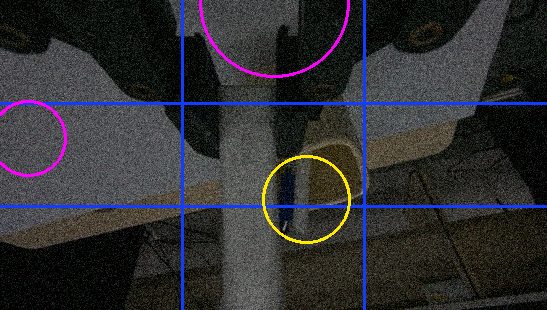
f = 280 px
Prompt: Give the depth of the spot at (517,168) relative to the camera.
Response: 41.5 inches

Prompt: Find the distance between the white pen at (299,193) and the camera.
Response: 8.9 inches

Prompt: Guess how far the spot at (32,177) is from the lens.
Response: 14.1 inches

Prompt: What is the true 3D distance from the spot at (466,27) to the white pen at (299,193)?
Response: 8.0 inches

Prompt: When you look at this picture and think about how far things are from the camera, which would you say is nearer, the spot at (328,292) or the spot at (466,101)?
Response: the spot at (466,101)

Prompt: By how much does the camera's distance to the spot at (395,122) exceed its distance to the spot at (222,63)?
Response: 2.9 inches

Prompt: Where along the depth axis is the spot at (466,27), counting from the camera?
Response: 9.4 inches

